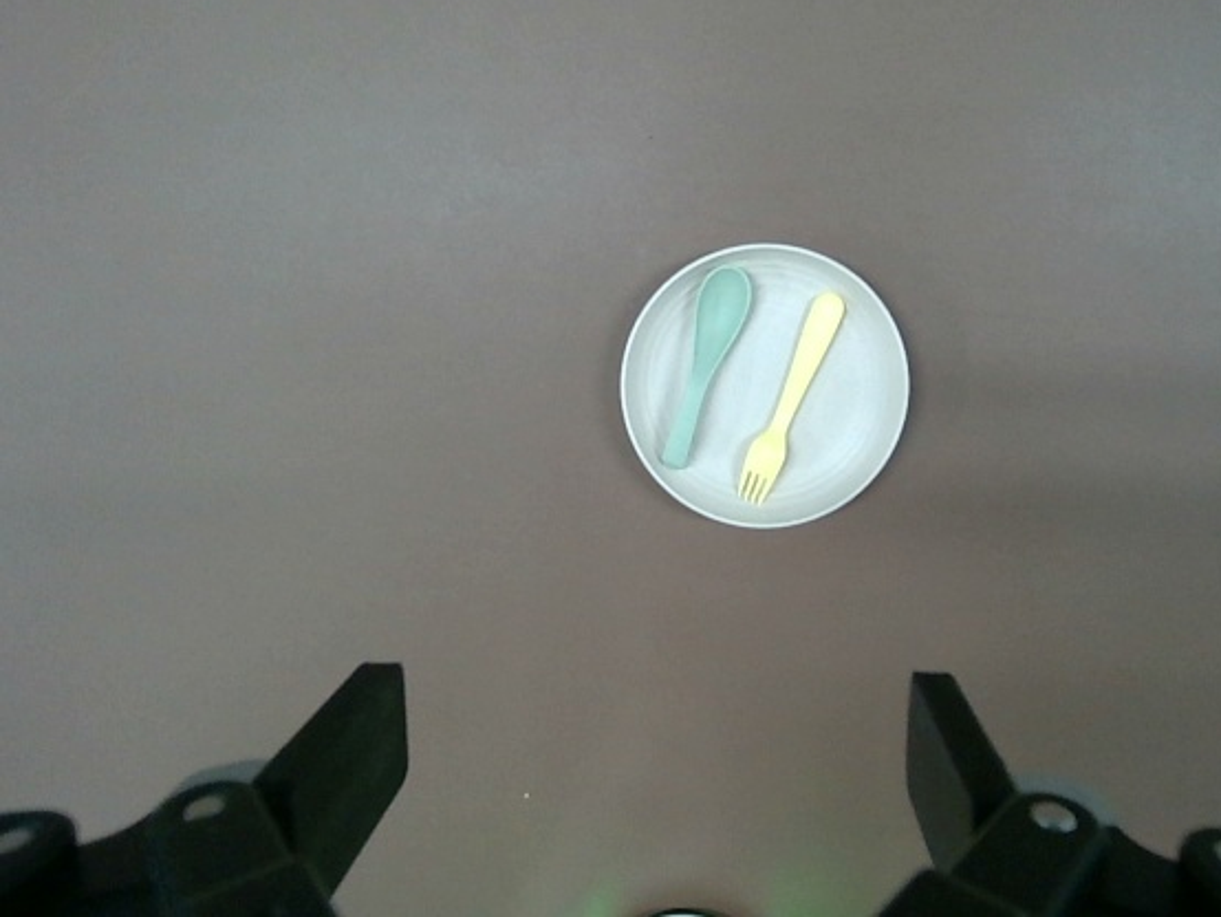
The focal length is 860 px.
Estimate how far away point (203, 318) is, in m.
0.620
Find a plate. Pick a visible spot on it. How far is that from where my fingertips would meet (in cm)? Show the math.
Where the fingertips would meet: at (658, 720), depth ≈ 16.4 cm
Plate: at (856, 391), depth ≈ 61.0 cm
Ahead = object depth - fingertip depth = 61.0 - 16.4 = 44.6 cm
Right of the fingertips ≈ 11.3 cm
Down from the fingertips ≈ -6.7 cm
Distance = sqrt(ahead^2 + right^2 + down^2) = sqrt(44.6^2 + 11.3^2 + (-6.7)^2) = 46.5 cm
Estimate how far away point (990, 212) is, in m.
0.593
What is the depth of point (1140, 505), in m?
0.620
